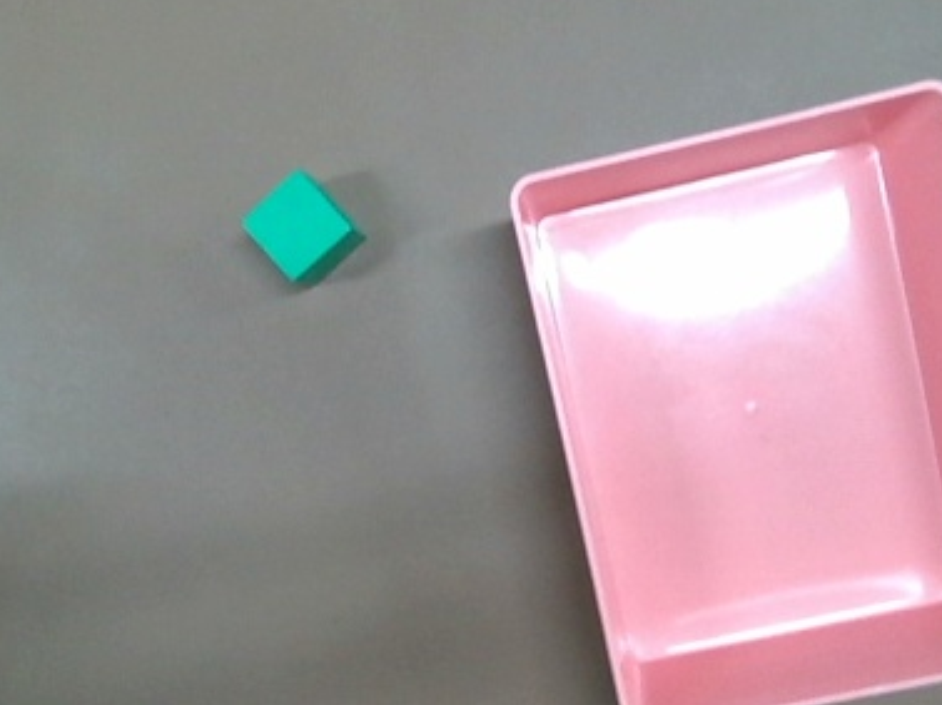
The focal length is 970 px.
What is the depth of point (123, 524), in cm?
65.8
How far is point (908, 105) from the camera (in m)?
0.536
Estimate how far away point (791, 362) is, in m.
0.616
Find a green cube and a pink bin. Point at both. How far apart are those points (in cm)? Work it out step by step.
Green cube: pixel (300, 225), depth: about 58.1 cm
Pink bin: pixel (763, 305), depth: about 61.3 cm
Offset across the image: about 29.1 cm
Depth offset = 61.3 - 58.1 = 3.2 cm
Total distance = sqrt(offset across the image^2 + depth offset^2) = sqrt(29.1^2 + 3.2^2) = 29.3 cm
